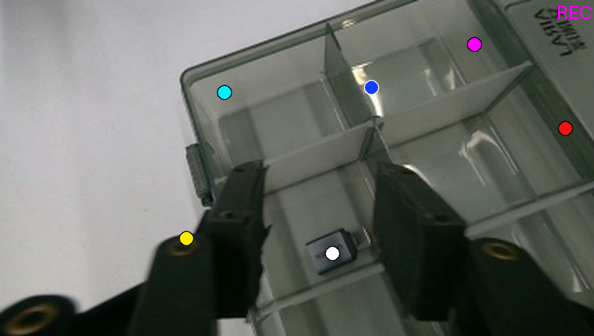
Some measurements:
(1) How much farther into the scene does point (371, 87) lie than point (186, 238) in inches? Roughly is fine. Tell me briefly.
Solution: Just about 4 inches.
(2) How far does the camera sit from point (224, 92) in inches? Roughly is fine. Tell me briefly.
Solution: Its depth is about 6 inches.
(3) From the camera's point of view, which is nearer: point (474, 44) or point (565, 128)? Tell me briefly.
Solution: Going with point (565, 128).
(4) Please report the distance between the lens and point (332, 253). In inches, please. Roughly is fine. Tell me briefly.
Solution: Depth: 6 inches.
